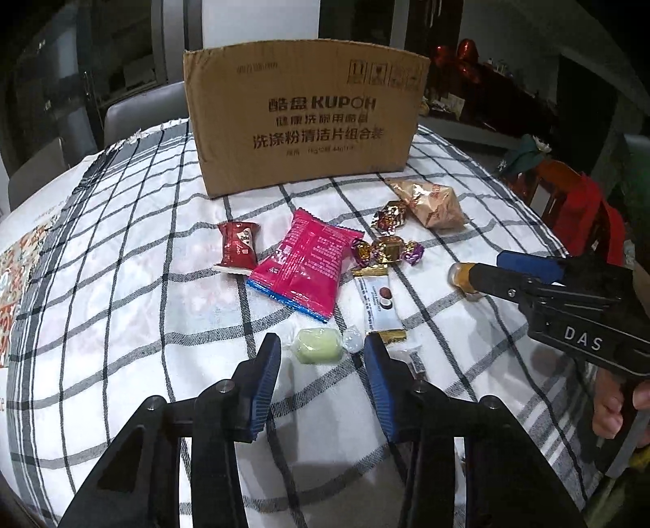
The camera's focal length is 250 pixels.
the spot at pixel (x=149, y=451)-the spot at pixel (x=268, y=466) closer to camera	The spot at pixel (x=149, y=451).
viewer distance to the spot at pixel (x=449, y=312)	6.3 in.
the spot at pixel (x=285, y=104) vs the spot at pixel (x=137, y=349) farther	The spot at pixel (x=285, y=104).
